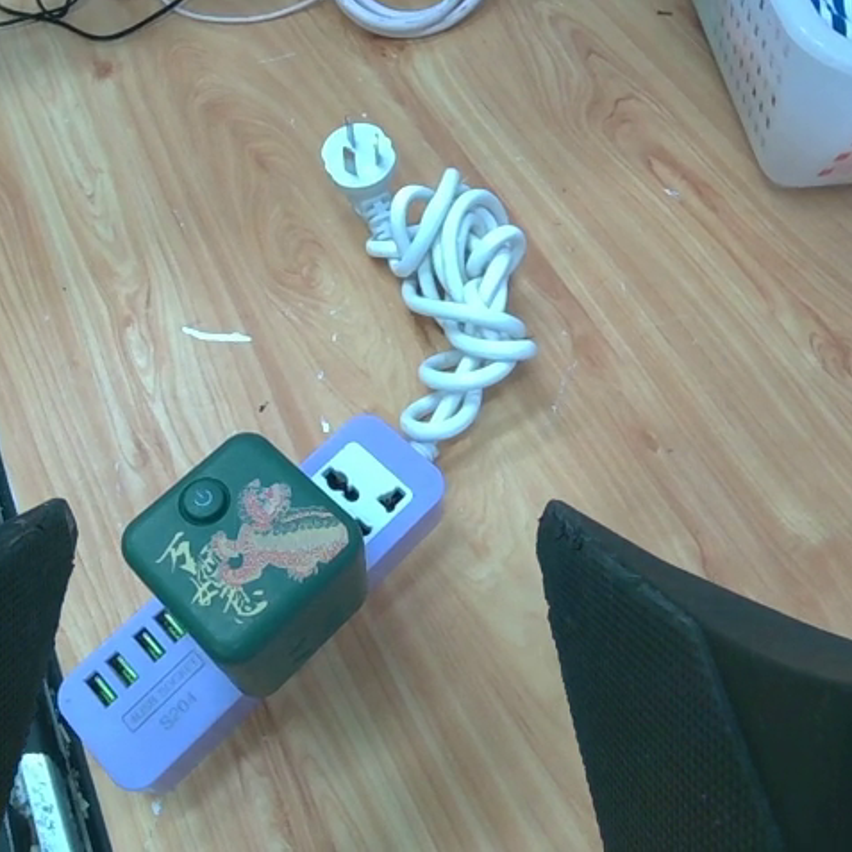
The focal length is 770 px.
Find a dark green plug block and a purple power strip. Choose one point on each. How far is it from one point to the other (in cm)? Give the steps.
Dark green plug block: pixel (243, 547), depth ~ 22.3 cm
Purple power strip: pixel (170, 717), depth ~ 26.0 cm
Difference in the image plane ~ 7.0 cm
Depth difference = 26.0 - 22.3 = 3.7 cm
Total distance = sqrt(difference in the image plane**2 + depth difference**2) = sqrt(7.0**2 + 3.7**2) = 7.9 cm
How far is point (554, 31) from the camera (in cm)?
45.0
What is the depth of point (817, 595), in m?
0.297
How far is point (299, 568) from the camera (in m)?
0.219
